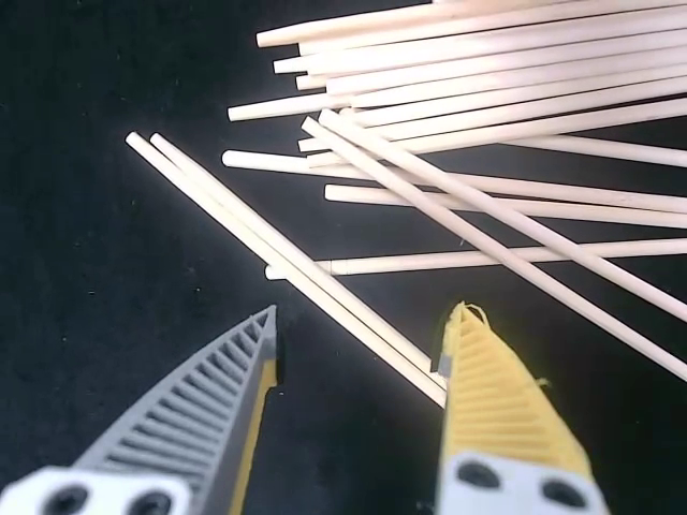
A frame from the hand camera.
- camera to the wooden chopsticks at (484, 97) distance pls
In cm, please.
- Maybe 17.5 centimetres.
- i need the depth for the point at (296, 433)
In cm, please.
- Maybe 19.6 centimetres.
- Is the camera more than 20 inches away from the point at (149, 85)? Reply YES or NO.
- NO
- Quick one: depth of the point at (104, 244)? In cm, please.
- 18.7 centimetres or so.
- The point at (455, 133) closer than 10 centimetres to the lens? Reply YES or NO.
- NO
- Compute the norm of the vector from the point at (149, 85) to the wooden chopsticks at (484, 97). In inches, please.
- It comes to 4.8 inches.
